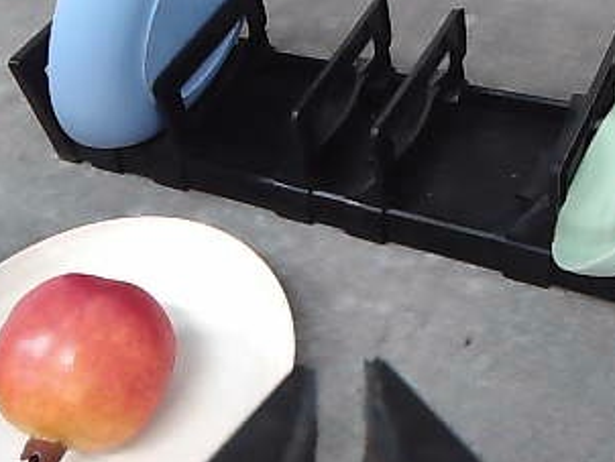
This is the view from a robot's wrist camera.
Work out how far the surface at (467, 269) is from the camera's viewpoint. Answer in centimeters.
46.6 cm
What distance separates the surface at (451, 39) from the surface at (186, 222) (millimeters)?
175 mm
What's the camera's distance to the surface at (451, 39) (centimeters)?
49.2 cm
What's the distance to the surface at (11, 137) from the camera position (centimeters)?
61.8 cm
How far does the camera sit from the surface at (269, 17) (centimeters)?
65.2 cm
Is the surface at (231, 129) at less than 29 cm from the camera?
No
